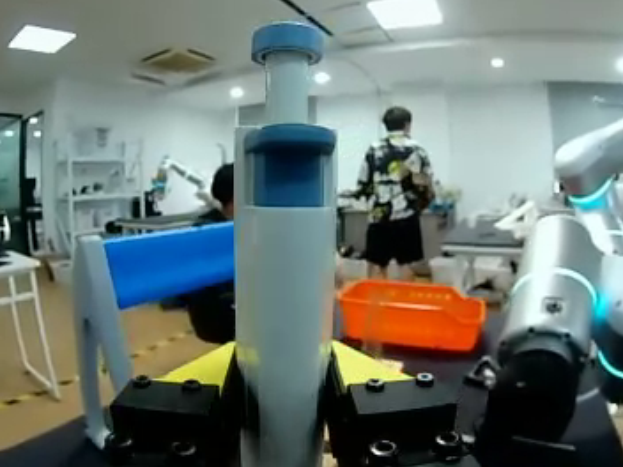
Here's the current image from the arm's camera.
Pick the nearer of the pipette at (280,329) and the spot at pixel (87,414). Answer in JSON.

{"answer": "pipette at (280,329)"}

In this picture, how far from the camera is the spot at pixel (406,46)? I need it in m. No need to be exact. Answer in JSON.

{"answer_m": 3.6}

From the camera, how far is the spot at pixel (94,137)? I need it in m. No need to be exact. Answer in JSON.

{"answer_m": 4.2}

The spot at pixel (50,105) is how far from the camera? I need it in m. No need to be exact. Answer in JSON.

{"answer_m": 3.8}

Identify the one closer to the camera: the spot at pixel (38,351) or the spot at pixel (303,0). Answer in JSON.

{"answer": "spot at pixel (38,351)"}

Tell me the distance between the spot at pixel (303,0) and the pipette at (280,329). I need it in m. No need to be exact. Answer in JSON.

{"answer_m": 3.3}

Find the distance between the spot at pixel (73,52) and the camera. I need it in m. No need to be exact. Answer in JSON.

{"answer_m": 3.1}

